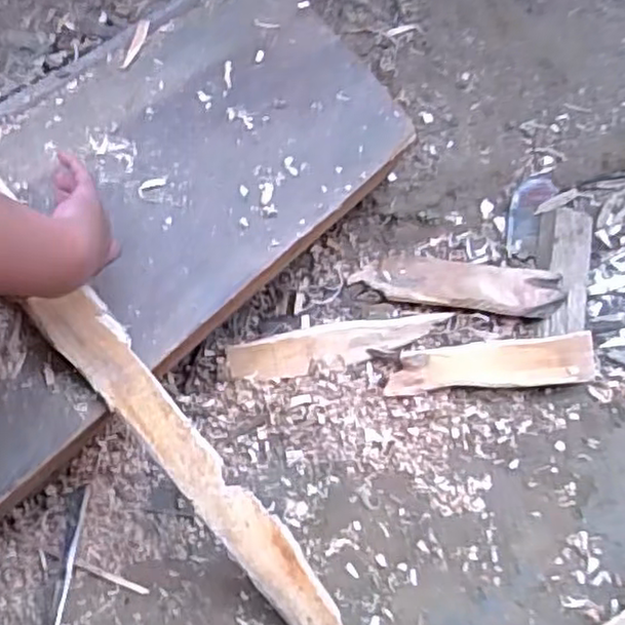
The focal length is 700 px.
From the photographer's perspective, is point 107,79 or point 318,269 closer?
point 107,79

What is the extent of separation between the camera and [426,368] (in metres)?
0.876

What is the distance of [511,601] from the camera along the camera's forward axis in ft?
2.517

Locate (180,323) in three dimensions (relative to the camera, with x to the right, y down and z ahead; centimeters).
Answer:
(-12.8, 1.1, 66.9)

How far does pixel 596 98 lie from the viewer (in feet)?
3.176

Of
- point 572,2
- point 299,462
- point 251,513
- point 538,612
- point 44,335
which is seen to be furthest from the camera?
point 572,2

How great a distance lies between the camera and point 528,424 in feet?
2.948

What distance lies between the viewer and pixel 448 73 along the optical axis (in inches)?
36.09

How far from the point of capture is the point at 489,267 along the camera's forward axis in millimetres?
919

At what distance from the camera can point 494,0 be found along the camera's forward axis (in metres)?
0.967

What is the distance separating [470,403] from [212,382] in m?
0.326

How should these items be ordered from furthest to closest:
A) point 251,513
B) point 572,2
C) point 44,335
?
point 572,2 > point 251,513 > point 44,335

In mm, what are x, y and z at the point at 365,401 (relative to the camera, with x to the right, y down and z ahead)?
(64, 109, 870)

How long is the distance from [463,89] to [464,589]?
59.8cm

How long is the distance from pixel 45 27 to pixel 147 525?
23.20 inches

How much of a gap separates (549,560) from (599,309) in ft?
1.125

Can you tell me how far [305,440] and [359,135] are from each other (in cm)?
36.2

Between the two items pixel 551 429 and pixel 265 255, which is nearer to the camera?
pixel 265 255

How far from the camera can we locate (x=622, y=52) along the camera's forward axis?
3.225 feet

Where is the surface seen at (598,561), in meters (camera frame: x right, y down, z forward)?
(0.306, 0.269, 0.792)

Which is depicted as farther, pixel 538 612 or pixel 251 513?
pixel 538 612

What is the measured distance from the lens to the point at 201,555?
777mm

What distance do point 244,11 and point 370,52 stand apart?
0.656 ft
